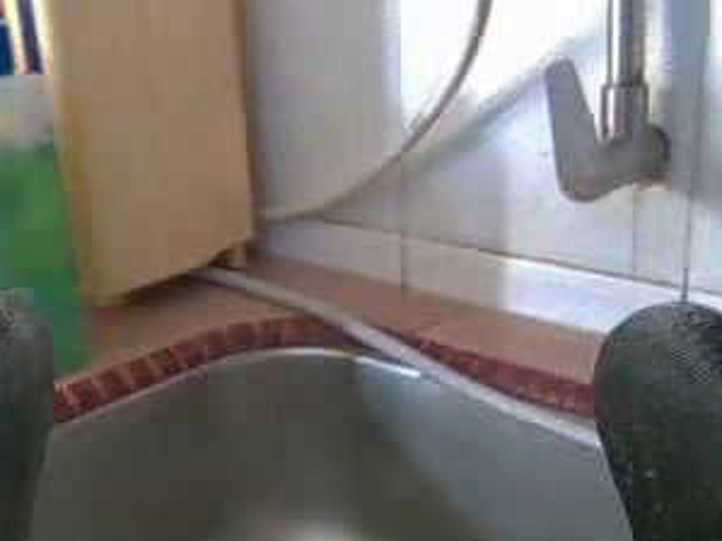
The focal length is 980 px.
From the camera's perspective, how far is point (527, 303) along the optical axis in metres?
0.60

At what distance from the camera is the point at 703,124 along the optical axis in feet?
1.66

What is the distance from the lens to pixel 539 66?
21.89 inches

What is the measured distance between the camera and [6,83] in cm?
49.8

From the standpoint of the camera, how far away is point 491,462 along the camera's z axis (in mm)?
529

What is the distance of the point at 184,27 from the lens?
62.6 centimetres

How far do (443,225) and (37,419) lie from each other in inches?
21.42

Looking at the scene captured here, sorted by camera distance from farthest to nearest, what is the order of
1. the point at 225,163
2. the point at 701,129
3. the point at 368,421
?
the point at 225,163, the point at 368,421, the point at 701,129

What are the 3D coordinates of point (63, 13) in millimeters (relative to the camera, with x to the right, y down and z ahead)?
(-173, -150, 554)

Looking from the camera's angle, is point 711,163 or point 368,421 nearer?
point 711,163

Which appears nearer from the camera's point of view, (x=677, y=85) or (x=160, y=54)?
(x=677, y=85)

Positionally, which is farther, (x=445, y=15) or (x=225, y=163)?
(x=225, y=163)

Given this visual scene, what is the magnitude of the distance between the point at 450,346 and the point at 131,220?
21.4 cm

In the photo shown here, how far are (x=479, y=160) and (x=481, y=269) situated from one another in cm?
6.8

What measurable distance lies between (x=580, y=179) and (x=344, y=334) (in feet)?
0.60

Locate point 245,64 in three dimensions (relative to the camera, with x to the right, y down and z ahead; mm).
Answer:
(-84, -148, 696)

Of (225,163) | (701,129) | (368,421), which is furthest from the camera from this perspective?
(225,163)

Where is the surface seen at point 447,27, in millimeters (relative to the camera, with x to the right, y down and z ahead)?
(50, -144, 590)

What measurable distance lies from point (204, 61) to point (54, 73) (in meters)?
0.12

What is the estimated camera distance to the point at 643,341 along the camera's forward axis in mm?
96

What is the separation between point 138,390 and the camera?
0.55 meters

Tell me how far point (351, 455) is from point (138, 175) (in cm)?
22.0

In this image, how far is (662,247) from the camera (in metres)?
0.54
